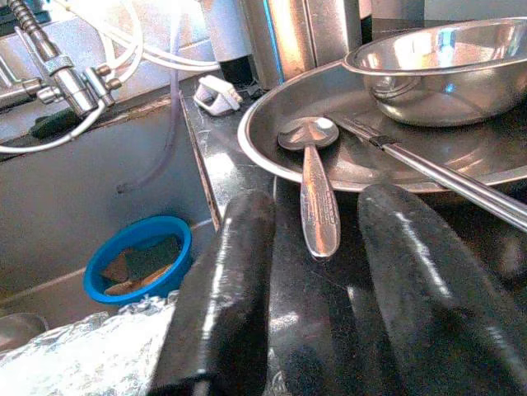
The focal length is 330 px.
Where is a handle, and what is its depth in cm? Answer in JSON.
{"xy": [319, 209], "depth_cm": 12.6}
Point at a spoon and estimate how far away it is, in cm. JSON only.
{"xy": [306, 134], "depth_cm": 21.8}
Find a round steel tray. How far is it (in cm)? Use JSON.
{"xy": [487, 150], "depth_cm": 16.8}
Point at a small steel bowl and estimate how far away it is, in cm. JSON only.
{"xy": [458, 73], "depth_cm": 15.5}
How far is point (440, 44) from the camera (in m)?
0.22
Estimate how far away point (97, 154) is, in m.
0.47
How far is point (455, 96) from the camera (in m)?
0.17
